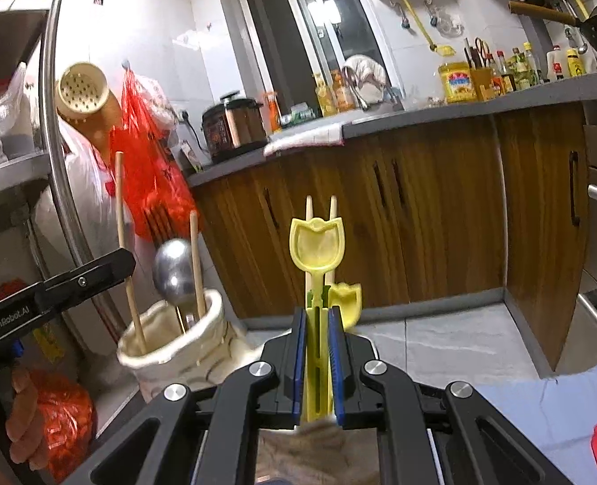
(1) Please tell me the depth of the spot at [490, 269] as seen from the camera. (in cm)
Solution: Roughly 84.8 centimetres.
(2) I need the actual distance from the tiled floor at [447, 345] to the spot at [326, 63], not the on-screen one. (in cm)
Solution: Roughly 157.9 centimetres.
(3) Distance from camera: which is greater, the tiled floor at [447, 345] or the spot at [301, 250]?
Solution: The tiled floor at [447, 345].
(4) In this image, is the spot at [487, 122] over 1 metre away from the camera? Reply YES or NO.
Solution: NO.
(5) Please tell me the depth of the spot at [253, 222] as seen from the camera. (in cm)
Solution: Roughly 106.1 centimetres.
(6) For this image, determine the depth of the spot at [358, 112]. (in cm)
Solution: Roughly 130.1 centimetres.
